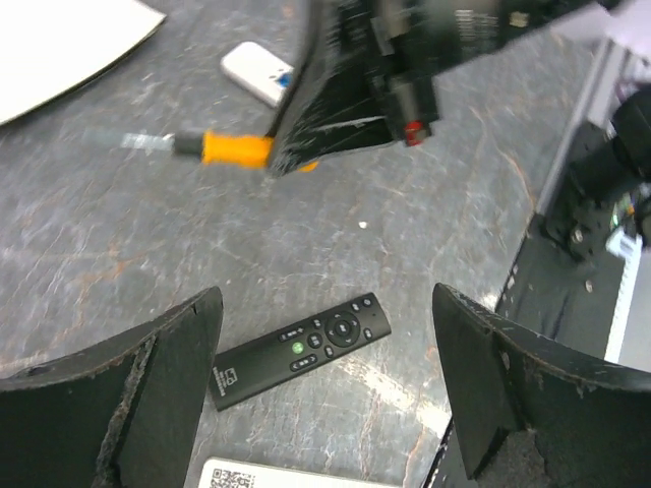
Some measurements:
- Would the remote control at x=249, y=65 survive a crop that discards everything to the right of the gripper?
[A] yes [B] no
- A
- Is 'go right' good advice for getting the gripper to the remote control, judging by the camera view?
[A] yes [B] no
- B
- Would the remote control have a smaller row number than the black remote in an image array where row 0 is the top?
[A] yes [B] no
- A
